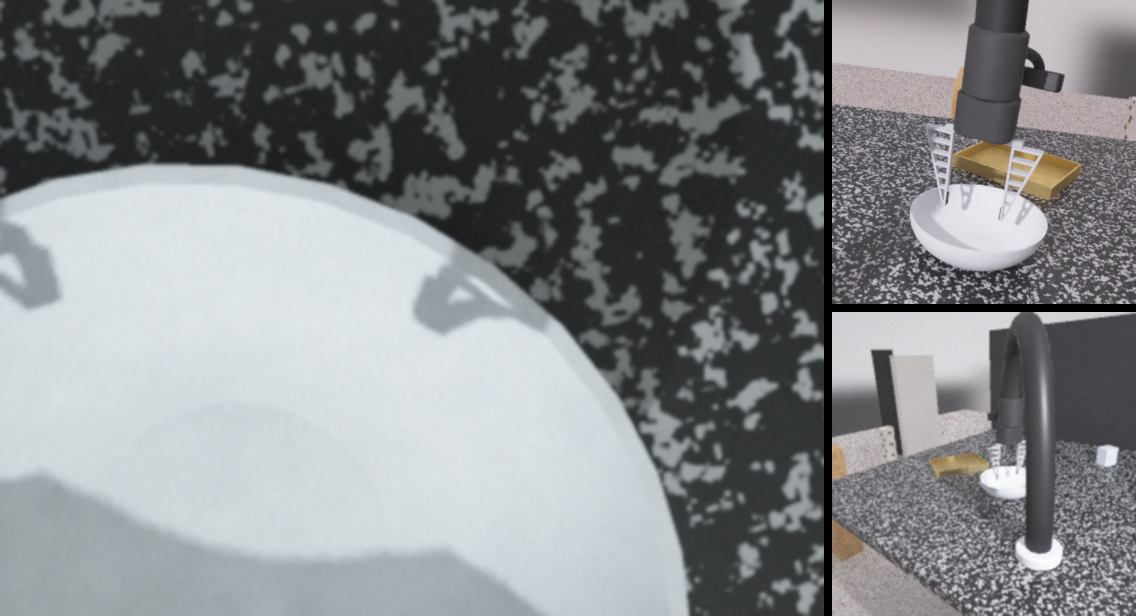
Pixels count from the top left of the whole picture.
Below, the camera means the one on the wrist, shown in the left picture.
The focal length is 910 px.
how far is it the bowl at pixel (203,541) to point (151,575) 1.5 centimetres
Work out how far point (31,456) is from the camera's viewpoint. 19.4 centimetres
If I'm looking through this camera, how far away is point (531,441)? 18.2 centimetres
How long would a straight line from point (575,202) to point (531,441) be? 5.3 centimetres
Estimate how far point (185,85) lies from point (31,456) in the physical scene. 8.7 centimetres
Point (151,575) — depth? 20.2 centimetres
